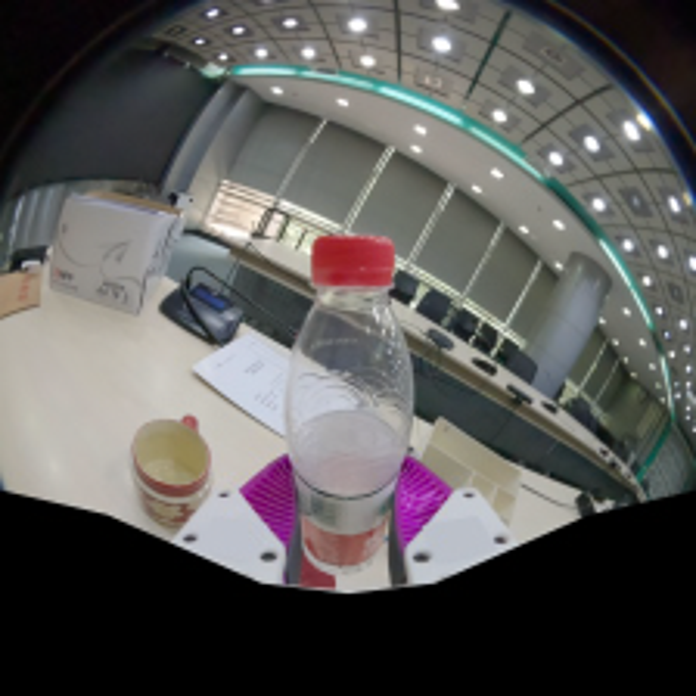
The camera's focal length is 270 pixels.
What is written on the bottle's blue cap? The cap is red, not blue, and no writing can be made out on it.
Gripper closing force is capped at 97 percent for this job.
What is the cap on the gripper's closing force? The closing force is capped at 97 percent.
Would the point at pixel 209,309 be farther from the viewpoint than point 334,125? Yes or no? No.
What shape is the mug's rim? Round
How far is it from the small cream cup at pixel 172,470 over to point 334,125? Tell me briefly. About 5.48 meters.
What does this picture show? A gripper with purple fingers is at a clear plastic bottle on a table in a large meeting room, with a mug, papers and a white box nearby.
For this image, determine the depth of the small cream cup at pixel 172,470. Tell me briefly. Approximately 0.18 meters.
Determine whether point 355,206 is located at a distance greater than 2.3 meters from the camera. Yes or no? Yes.
